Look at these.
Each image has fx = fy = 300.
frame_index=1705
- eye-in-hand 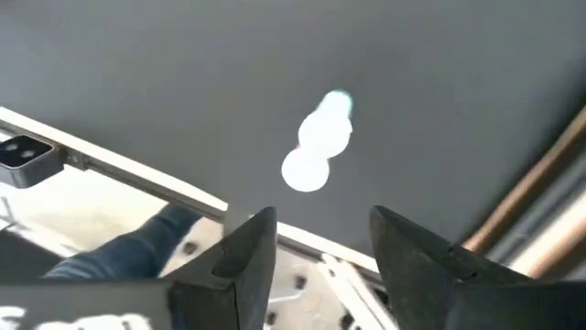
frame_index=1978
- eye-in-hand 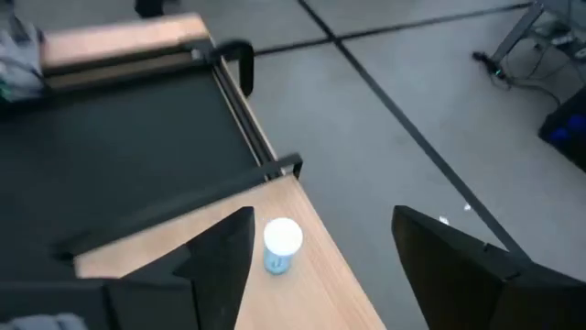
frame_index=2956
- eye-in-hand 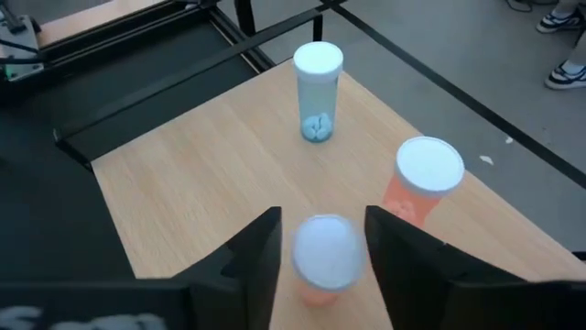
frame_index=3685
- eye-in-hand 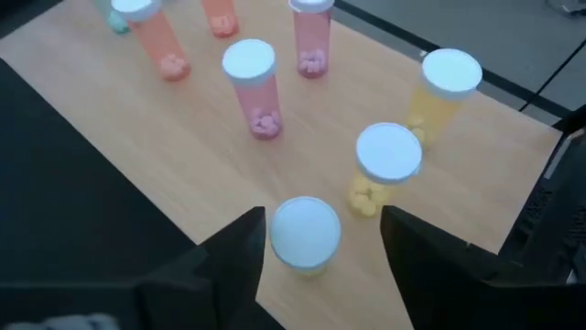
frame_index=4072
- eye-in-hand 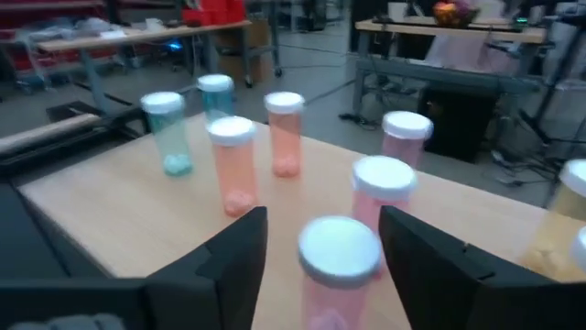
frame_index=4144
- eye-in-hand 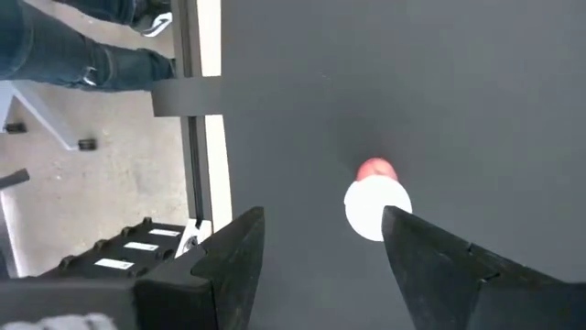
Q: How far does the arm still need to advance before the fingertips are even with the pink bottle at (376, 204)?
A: 0.015 metres
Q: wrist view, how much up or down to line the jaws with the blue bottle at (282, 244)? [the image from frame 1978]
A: Down by 0.063 metres
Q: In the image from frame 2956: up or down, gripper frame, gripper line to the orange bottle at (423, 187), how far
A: Up by 0.008 metres
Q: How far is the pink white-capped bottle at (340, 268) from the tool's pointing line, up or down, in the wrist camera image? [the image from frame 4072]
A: Down by 0.007 metres
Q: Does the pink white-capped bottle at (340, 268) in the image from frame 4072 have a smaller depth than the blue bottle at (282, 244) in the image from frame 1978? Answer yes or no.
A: Yes
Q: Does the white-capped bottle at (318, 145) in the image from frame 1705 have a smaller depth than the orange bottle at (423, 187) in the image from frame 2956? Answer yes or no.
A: No
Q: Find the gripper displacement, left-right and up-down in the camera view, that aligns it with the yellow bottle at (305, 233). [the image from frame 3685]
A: Left by 0.007 metres; down by 0.003 metres
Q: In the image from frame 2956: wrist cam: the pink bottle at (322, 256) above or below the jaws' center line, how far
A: Down by 0.009 metres
